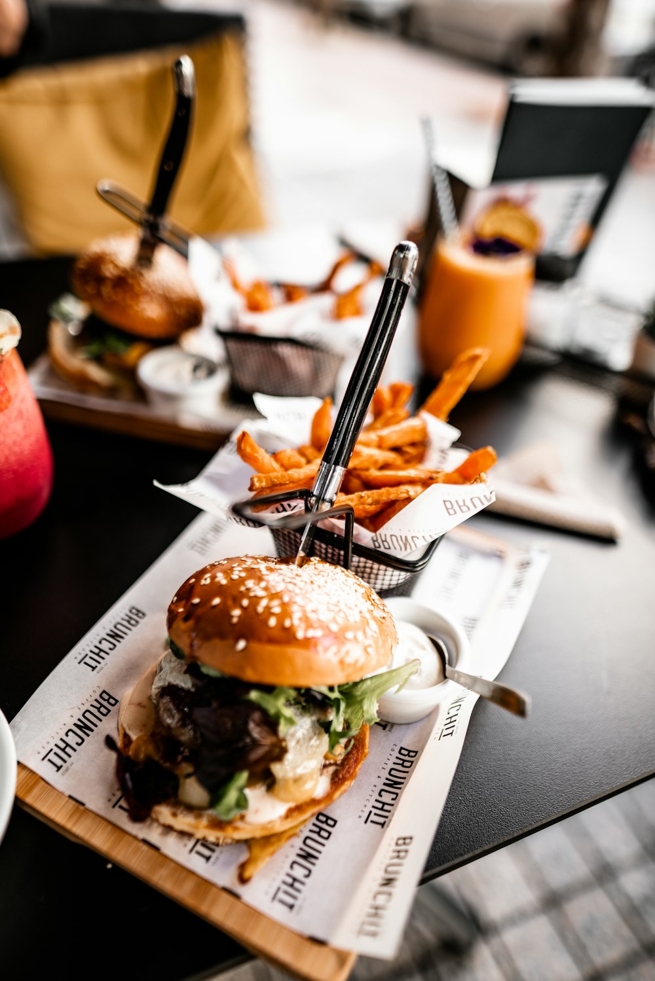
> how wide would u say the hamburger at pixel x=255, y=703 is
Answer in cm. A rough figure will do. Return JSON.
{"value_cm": 10}
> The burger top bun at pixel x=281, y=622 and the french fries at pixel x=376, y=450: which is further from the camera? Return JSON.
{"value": "french fries"}
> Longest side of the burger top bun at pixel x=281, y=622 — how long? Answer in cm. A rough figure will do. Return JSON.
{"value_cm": 10}
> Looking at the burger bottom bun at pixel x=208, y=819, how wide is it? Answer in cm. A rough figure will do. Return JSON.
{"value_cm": 10}
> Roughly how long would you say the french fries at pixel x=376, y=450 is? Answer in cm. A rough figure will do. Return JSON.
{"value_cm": 14}
